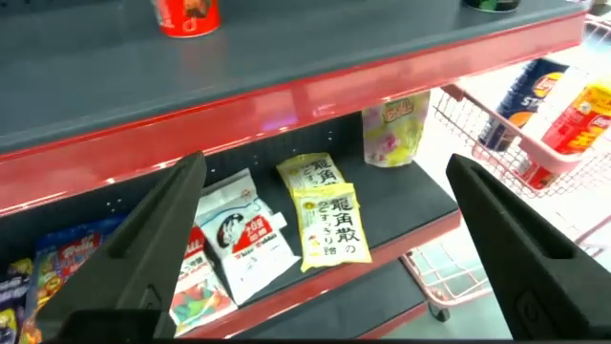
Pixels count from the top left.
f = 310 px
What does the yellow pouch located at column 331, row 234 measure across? About 120 millimeters.
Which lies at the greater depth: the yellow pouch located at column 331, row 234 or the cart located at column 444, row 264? The cart, by depth.
